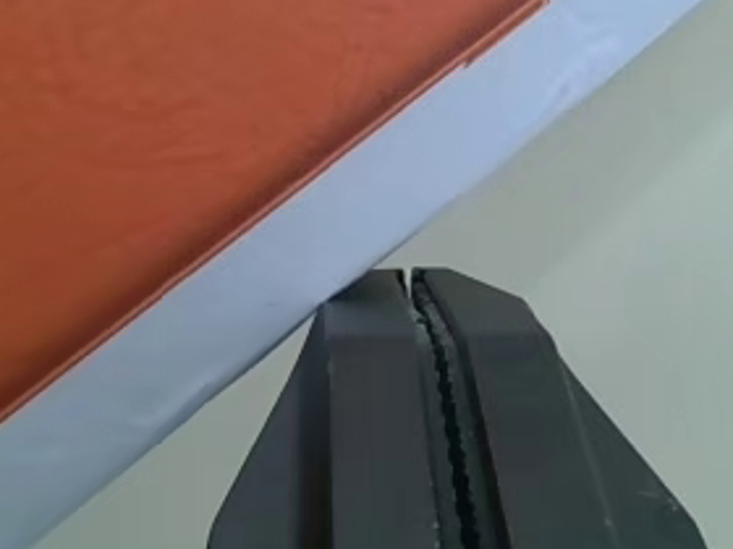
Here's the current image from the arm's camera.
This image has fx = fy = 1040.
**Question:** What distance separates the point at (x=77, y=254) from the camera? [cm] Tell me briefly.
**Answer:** Maybe 8.9 centimetres.

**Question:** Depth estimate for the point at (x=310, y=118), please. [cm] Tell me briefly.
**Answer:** Its depth is about 9.3 centimetres.

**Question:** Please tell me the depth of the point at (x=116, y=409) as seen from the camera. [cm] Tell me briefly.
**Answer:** I'd estimate 8.5 centimetres.

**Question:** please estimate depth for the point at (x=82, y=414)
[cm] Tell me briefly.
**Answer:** That's 8.5 centimetres.

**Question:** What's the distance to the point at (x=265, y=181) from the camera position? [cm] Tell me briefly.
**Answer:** About 9.2 centimetres from the camera.

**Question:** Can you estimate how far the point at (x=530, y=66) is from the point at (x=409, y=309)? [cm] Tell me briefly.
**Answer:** Roughly 2.5 centimetres.

